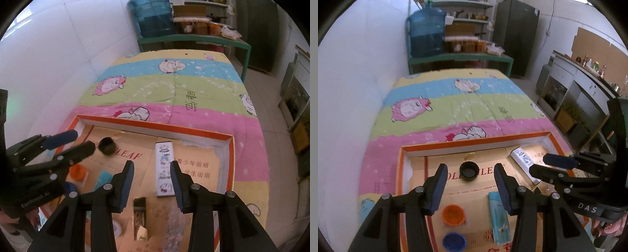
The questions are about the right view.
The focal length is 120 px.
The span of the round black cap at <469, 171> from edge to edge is 1.2 in.
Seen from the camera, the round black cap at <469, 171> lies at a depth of 7.2 in.
